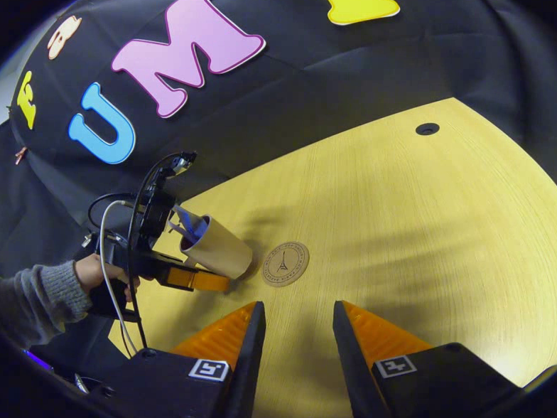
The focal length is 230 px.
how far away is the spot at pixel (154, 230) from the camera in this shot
Its depth is about 26.8 cm.
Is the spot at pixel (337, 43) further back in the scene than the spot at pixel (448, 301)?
yep
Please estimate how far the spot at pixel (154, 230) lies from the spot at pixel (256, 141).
It's about 43.7 cm.
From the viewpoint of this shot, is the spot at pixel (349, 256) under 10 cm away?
nope
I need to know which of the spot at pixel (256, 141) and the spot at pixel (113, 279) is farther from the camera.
The spot at pixel (256, 141) is further.
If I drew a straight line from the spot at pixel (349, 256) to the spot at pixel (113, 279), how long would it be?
Roughly 32.2 cm in a straight line.
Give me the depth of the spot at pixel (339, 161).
About 47.7 cm from the camera.
